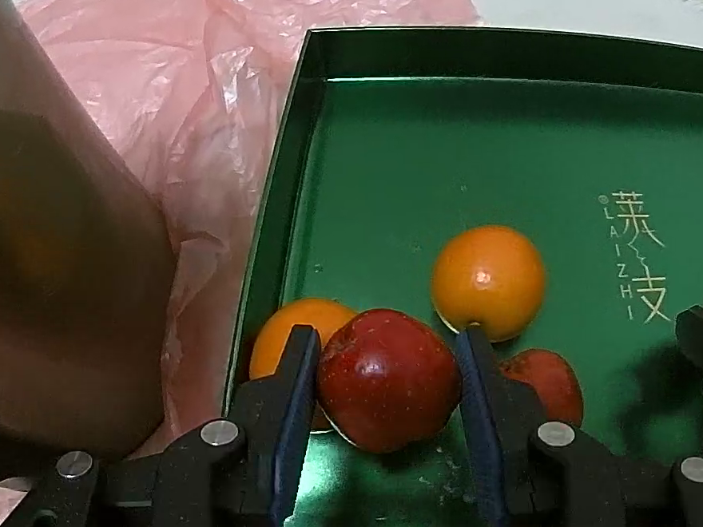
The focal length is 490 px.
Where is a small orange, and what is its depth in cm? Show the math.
Location: (490, 275)
Edges: (434, 264), (543, 297)
Span in pixels = √((543 - 434)² + (297 - 264)²) = 114 px
Actual span ≈ 3.6 cm
Depth = focal length × actual span / span in pixels = 490 × 3.6 / 114 = 15.5 cm
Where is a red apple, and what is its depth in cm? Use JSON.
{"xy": [387, 376], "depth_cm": 9.6}
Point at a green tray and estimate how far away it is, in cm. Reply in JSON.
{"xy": [414, 139], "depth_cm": 22.0}
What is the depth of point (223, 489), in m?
0.065
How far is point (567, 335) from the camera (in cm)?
16.5
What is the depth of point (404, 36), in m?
0.227
